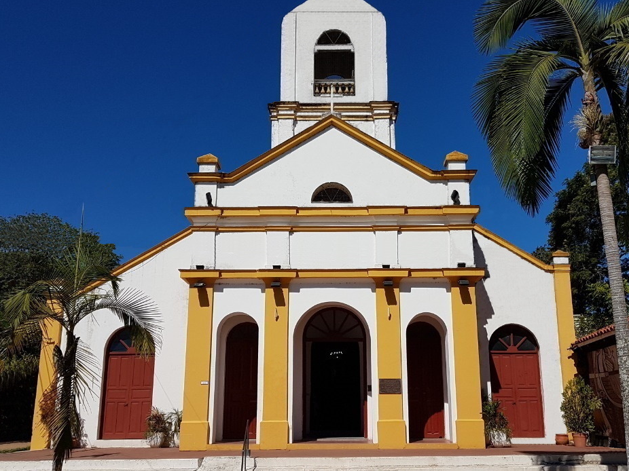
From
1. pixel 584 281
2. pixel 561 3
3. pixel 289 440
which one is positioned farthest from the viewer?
pixel 584 281

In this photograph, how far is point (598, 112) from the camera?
997 centimetres

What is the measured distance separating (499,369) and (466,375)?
7.24ft

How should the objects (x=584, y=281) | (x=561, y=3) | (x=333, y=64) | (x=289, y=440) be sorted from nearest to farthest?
(x=561, y=3) < (x=289, y=440) < (x=333, y=64) < (x=584, y=281)

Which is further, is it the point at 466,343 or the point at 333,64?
the point at 333,64

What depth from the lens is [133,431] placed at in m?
16.5

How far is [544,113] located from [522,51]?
1.14 m

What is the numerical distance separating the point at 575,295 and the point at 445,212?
16769 mm

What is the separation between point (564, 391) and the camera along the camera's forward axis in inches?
631

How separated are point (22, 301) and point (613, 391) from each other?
12836mm

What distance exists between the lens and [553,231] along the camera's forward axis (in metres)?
31.6

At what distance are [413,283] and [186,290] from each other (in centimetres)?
614

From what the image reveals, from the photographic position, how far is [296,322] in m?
15.5

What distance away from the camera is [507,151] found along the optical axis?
10271 mm

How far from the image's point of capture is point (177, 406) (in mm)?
16284

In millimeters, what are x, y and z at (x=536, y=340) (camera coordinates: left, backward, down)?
(-6083, -16644, 2870)

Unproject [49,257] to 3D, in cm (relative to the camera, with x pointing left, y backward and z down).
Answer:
(1407, -3406, 118)

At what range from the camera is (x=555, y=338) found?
16.6 meters

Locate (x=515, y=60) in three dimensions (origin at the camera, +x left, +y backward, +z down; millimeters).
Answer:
(-3451, -10483, -3008)

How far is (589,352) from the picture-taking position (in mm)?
15946

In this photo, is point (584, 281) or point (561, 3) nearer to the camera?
point (561, 3)

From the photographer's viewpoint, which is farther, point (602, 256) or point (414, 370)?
point (602, 256)

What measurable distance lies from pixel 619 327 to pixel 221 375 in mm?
9937
